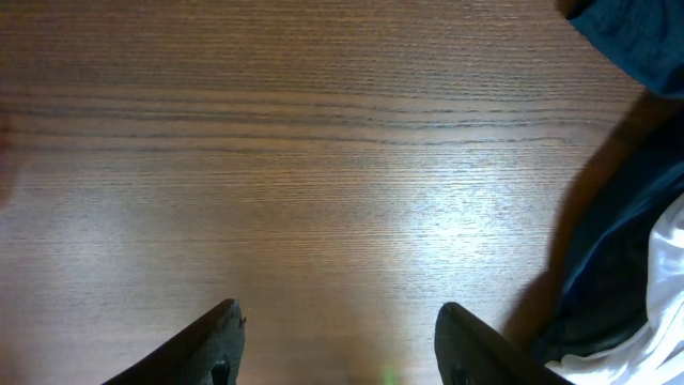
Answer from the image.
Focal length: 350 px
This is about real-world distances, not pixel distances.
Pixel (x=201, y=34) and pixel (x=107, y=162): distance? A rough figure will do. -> 100 mm.
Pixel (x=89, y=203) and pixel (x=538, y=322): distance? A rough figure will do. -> 373 mm.
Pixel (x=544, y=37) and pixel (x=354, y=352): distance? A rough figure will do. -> 286 mm.
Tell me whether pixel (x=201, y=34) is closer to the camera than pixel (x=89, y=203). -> Yes.
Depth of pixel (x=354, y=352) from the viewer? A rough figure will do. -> 321 mm.
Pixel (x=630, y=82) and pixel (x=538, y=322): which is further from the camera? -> Pixel (x=538, y=322).
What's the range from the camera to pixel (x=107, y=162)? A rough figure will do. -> 209 mm.
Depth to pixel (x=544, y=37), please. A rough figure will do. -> 187 mm.
